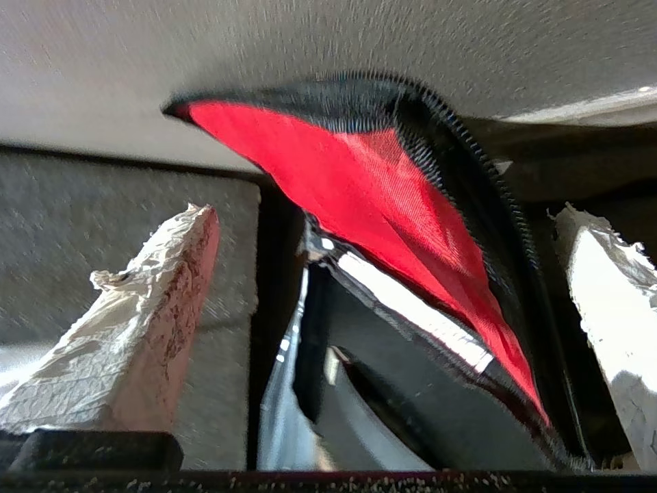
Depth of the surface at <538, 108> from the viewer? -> 29.2 centimeters from the camera.
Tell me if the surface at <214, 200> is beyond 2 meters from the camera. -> No.
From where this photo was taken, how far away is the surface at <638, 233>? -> I'd say 30.1 centimeters.
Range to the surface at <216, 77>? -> 28.5 centimeters.
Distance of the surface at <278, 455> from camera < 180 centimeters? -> Yes.
